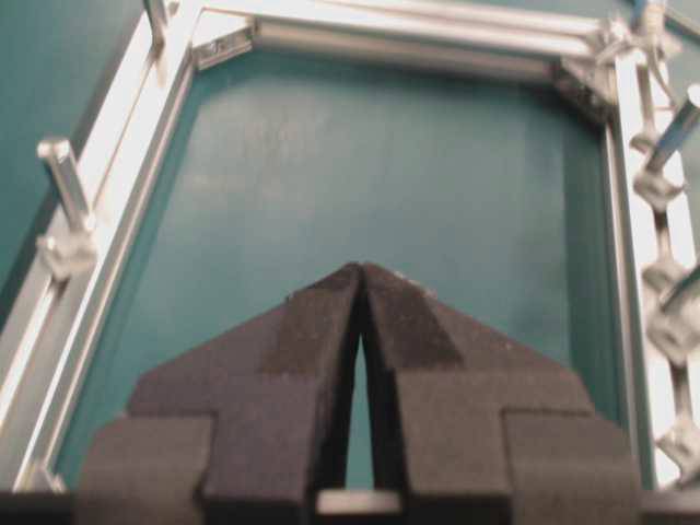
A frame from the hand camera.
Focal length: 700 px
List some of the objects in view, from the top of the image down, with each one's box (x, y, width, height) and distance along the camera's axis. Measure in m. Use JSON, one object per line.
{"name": "silver aluminum frame", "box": [0, 0, 700, 491], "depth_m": 0.295}
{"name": "metal rod", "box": [207, 0, 389, 63], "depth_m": 0.421}
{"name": "metal clamp block", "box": [192, 9, 61, 62], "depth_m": 0.411}
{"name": "metal clamp block", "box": [553, 58, 64, 64], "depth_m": 0.398}
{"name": "metal rod", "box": [645, 84, 55, 89], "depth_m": 0.320}
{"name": "metal rod", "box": [603, 122, 39, 341], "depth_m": 0.368}
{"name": "metal rod", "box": [37, 137, 57, 95], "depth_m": 0.278}
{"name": "metal clamp block", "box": [634, 171, 51, 42], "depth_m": 0.345}
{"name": "metal clamp block", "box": [36, 232, 60, 50], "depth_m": 0.307}
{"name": "metal clamp block", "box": [643, 256, 43, 38], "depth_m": 0.316}
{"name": "metal clamp block", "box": [646, 311, 54, 55], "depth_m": 0.302}
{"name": "metal clamp block", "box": [657, 415, 43, 71], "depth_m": 0.277}
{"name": "metal clamp block", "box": [23, 462, 44, 30], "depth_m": 0.268}

